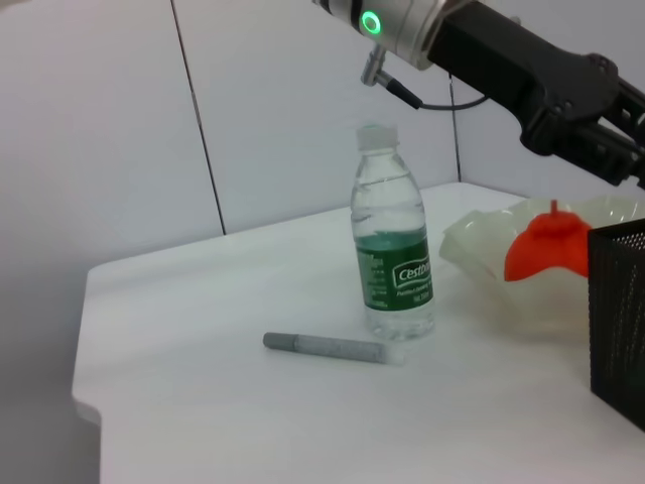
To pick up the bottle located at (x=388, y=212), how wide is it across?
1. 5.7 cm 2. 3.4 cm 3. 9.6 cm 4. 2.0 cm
1. 5.7 cm
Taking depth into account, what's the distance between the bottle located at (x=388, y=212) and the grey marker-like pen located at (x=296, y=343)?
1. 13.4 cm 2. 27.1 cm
1. 13.4 cm
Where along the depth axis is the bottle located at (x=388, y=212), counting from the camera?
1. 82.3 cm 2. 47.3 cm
2. 47.3 cm
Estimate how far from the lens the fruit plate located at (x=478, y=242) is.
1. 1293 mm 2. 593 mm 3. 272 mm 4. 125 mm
2. 593 mm
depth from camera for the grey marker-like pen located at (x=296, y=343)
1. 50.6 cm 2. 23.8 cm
1. 50.6 cm
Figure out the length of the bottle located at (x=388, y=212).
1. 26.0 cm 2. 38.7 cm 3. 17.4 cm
3. 17.4 cm
